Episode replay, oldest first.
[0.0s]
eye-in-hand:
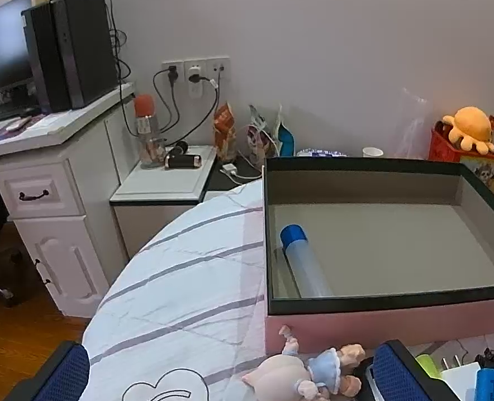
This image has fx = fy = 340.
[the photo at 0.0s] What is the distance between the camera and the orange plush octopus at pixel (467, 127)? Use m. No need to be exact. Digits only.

1.00

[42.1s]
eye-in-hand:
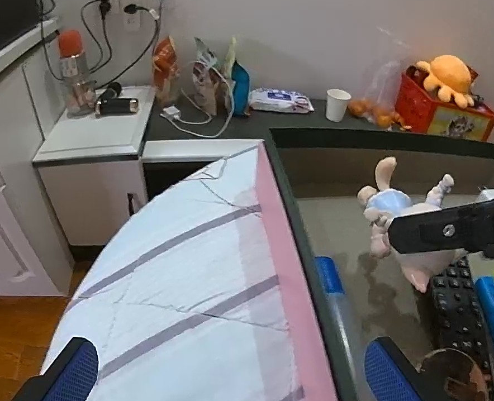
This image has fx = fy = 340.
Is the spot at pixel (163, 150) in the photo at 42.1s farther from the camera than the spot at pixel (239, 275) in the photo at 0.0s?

yes

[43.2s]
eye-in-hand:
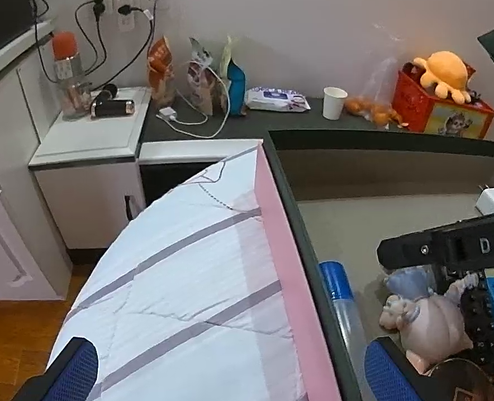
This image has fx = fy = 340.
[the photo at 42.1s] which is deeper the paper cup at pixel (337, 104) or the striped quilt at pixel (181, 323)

paper cup

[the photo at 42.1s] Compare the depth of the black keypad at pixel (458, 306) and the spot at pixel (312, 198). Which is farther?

spot at pixel (312, 198)

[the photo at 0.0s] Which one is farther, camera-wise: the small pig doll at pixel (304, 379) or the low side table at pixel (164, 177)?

low side table

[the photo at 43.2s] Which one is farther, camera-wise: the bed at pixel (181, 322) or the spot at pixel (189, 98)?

spot at pixel (189, 98)

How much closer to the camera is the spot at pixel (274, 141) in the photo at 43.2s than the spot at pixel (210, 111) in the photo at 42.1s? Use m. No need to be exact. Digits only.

0.76

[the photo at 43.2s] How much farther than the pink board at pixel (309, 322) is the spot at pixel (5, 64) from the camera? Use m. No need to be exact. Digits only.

0.46

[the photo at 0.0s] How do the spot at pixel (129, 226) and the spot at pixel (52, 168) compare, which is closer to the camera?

spot at pixel (52, 168)

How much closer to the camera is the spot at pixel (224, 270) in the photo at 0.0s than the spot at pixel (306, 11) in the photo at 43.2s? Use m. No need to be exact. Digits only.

0.62

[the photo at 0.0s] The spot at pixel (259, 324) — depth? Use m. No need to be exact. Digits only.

0.27

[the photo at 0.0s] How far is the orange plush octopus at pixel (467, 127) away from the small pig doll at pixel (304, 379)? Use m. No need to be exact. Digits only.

1.16

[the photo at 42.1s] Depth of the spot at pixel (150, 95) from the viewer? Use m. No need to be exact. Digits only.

1.02

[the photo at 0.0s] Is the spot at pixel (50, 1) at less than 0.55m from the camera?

no

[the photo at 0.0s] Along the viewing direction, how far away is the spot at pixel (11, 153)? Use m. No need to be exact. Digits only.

0.82

